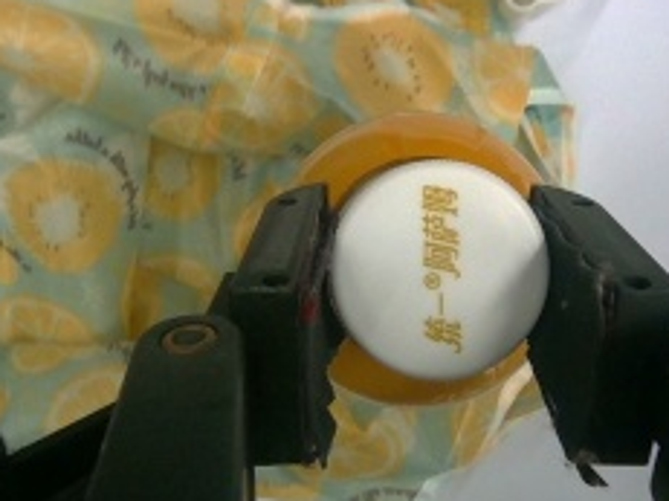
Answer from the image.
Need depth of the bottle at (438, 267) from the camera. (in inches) roughly 3.6 in
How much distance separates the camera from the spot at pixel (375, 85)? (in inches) roughly 9.3 in
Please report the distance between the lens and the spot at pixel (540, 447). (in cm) roughly 31.3 cm
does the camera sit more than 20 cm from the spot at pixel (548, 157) yes
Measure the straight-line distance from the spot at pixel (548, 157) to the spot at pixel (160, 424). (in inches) roughly 9.6 in
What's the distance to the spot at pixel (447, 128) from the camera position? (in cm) roughly 11.3 cm
